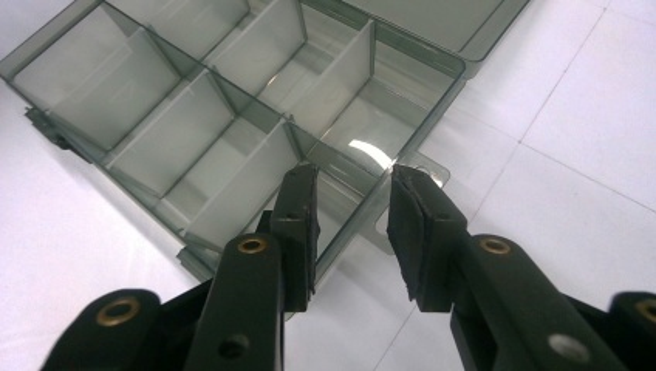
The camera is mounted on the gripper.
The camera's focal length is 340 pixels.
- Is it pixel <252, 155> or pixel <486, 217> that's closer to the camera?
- Pixel <252, 155>
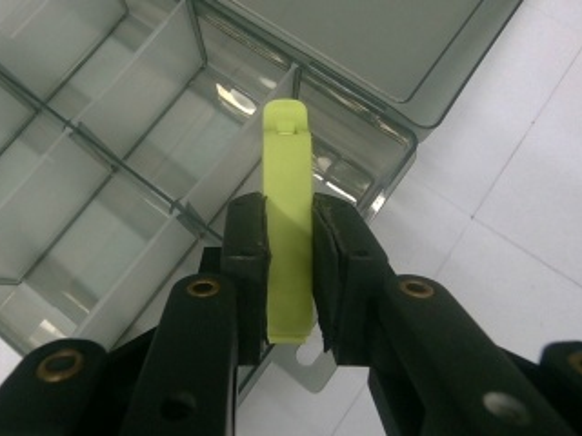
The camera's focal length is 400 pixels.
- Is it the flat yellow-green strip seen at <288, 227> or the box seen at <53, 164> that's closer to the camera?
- The flat yellow-green strip
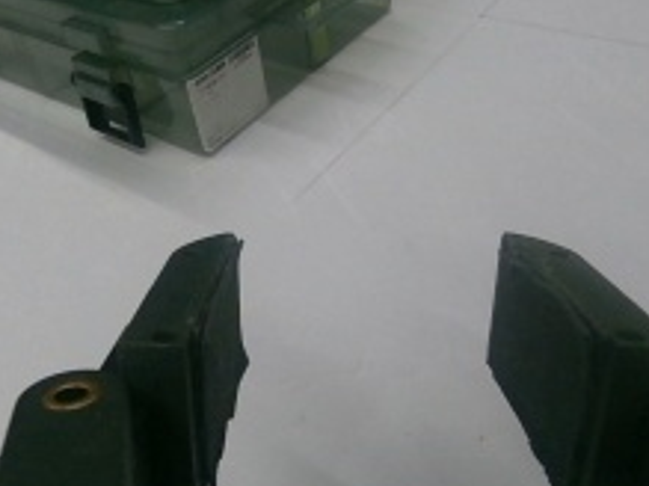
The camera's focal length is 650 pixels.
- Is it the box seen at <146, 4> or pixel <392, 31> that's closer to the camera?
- The box seen at <146, 4>
